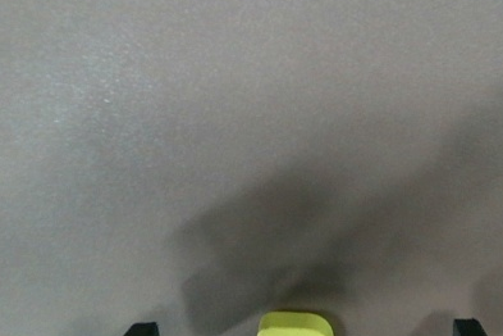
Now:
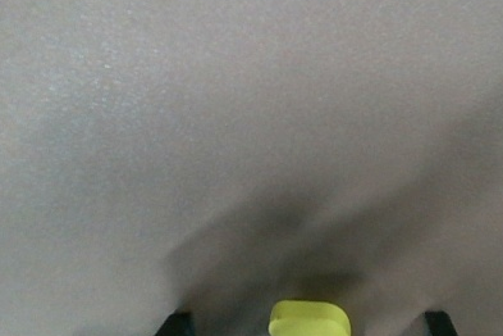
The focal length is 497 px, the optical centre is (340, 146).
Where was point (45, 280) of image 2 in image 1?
[51, 295]
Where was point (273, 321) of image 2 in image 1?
[261, 331]
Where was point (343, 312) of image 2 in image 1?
[326, 321]
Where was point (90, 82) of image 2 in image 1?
[91, 115]
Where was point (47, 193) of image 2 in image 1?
[53, 215]
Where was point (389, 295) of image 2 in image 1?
[369, 305]
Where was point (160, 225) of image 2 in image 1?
[156, 243]
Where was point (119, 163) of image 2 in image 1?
[118, 187]
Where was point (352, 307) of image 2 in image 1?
[335, 317]
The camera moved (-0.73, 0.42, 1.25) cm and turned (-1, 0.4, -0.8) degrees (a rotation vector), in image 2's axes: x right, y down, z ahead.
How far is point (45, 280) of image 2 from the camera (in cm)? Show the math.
In image 1: (51, 295)
Lens distortion: small
Corrected for the turn = (51, 295) rotated by (1, -0.4, 0.8) degrees = (46, 282)
Disparity in y = 282 − 280 = 2 px, too small to triangulate
Estimated depth ≈ 14.8 cm
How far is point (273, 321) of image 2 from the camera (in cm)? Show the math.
In image 1: (261, 331)
Lens distortion: small
Corrected for the turn = (261, 331) rotated by (1, -0.4, 0.8) degrees = (255, 320)
Disparity in x = 255 − 273 = -18 px
Pixels from centre = 255 − 340 = -85 px
Depth = (focal length × move right − pixels from centre × move ahead) ÷ disparity = (497 × (-0.73) − (-85) × 1.25) ÷ (-18) = (-362.81 − (-106.25)) ÷ (-18) = -256.56 ÷ (-18) = 14.3 cm
